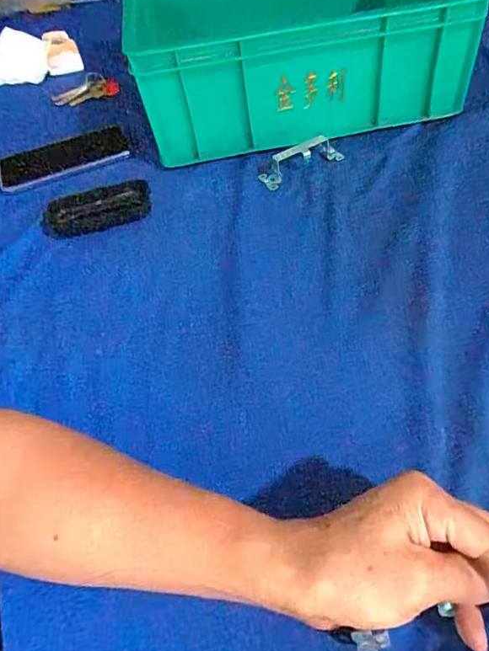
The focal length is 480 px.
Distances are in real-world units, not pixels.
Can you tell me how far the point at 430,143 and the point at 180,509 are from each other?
491 millimetres

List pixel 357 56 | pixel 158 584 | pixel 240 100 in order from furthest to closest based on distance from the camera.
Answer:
pixel 240 100 → pixel 357 56 → pixel 158 584

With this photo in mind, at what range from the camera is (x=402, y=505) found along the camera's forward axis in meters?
0.260

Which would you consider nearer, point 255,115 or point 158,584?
point 158,584

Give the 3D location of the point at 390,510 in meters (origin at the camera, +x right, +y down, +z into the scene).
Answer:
(0.078, 0.097, 0.259)

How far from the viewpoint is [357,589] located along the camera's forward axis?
0.816 feet

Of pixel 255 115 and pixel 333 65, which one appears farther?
pixel 255 115

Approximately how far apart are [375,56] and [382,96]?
5.6cm

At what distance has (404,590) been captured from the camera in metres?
0.241

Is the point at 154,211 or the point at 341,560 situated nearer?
the point at 341,560

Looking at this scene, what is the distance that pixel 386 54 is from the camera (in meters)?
0.503

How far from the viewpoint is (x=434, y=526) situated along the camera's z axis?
25.4cm

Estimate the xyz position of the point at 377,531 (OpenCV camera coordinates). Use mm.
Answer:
(69, 105, 254)

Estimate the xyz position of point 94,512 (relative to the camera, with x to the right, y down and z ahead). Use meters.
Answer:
(-0.086, 0.107, 0.300)

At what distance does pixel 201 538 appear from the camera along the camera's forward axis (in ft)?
0.943

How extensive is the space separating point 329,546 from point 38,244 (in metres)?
0.454

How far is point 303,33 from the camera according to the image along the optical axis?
0.459m

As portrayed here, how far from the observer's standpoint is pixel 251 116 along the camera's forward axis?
0.575 metres

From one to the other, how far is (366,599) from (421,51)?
0.534m

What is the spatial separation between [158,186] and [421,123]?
13.40 inches

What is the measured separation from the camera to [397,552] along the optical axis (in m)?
0.248

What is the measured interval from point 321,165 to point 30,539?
0.456 meters

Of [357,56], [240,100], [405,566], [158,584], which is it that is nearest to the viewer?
[405,566]
